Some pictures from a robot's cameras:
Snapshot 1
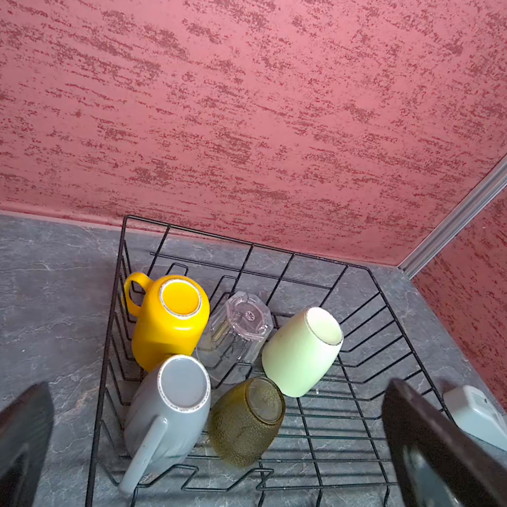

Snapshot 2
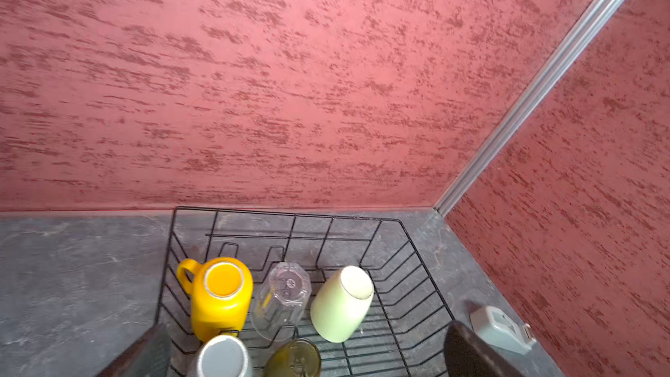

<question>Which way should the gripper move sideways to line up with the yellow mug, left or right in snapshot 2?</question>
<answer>left</answer>
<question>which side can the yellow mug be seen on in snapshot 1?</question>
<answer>left</answer>
